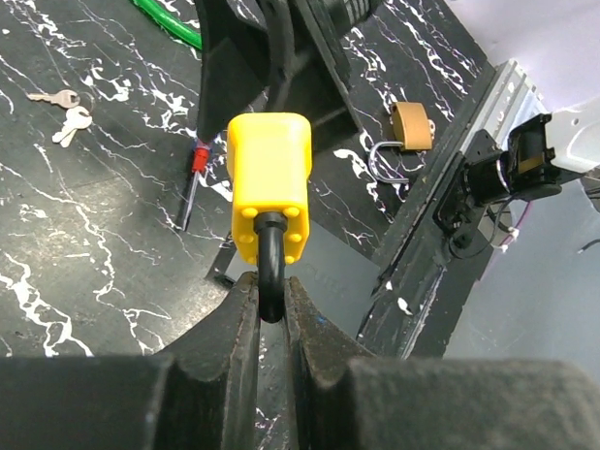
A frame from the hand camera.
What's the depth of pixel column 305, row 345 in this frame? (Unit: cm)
8.2
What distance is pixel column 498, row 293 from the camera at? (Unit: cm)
61.2
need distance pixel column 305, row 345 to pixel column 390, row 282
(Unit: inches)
17.7
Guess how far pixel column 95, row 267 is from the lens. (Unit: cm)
34.4
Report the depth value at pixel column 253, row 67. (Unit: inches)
12.6
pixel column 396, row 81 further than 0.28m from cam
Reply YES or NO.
YES.
